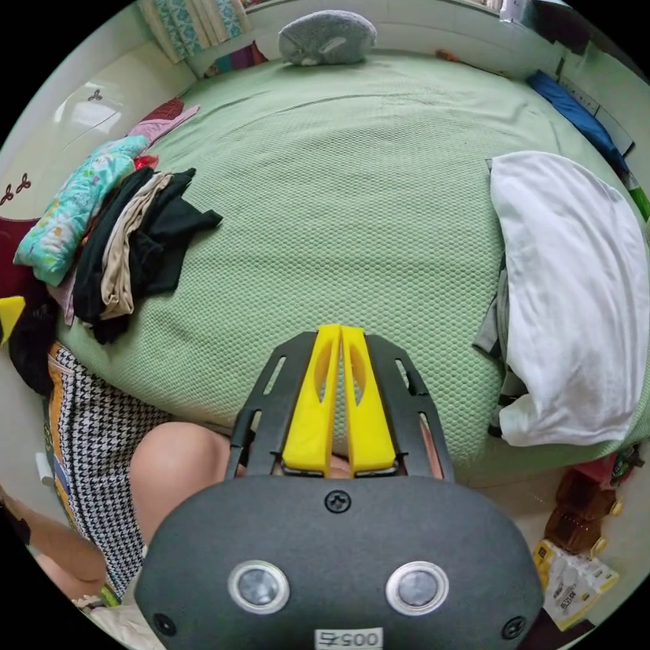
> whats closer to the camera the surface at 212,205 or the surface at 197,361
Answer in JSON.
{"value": "surface at 197,361"}
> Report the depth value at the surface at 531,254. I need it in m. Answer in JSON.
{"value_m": 0.163}
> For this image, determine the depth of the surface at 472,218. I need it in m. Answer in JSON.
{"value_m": 0.256}
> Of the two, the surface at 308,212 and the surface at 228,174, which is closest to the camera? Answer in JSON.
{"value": "surface at 308,212"}
